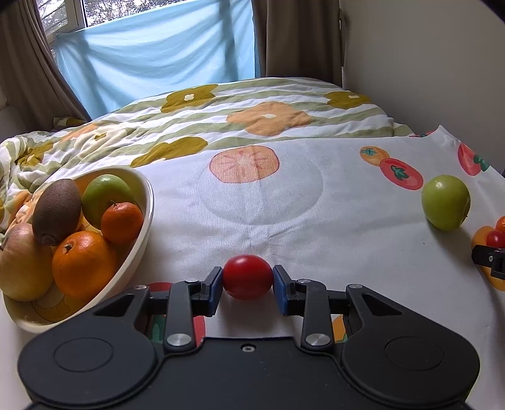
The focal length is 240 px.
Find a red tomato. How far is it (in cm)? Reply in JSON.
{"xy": [248, 277], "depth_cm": 13.6}
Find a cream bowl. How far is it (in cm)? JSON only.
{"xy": [147, 222], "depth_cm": 16.8}
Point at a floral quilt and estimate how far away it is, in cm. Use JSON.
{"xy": [221, 120], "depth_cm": 77.0}
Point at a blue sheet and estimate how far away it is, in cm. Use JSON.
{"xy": [151, 54], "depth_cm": 109.3}
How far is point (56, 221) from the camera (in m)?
0.141
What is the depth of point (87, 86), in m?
1.097
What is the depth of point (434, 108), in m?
0.625
